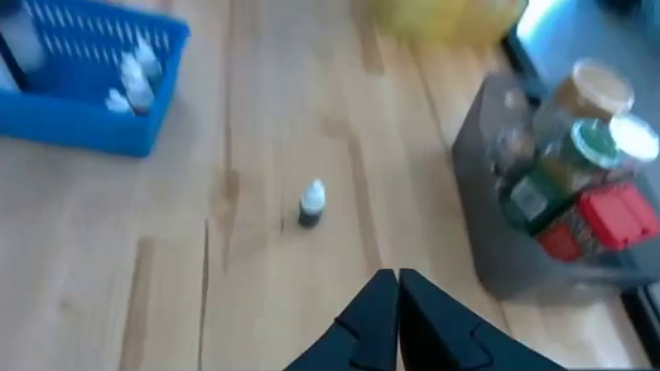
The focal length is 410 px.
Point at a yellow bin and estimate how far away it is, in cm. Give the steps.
Position in the image: (448, 19)
Opposite edges: (376, 20), (518, 20)
Apparent span = 518 − 376 = 142 px
Actual span ≈ 18.0 cm
Distance from the camera = focal length × actual span / apparent span = 410 × 18.0 / 142 = 52.0 cm
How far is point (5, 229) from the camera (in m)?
0.263
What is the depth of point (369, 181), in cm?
36.9
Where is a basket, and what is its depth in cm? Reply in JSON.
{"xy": [88, 29], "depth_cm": 32.5}
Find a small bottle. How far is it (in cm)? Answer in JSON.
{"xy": [313, 198], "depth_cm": 30.4}
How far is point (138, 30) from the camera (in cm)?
32.7
